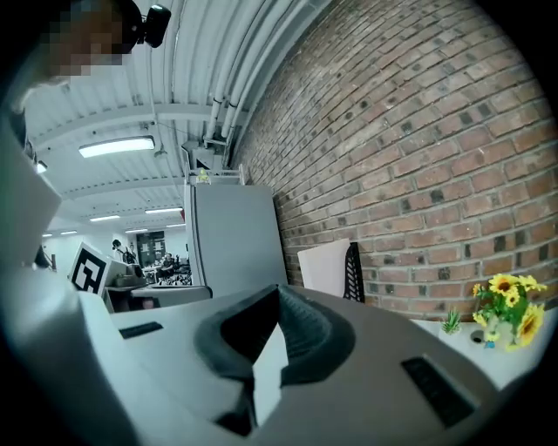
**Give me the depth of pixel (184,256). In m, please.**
About 3.546 m.

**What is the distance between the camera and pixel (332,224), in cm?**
That's 58.5 cm.

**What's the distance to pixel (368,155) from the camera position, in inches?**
Its depth is about 15.9 in.

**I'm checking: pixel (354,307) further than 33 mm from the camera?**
yes

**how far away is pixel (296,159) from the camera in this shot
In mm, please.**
About 750 mm from the camera.

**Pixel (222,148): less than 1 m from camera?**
no

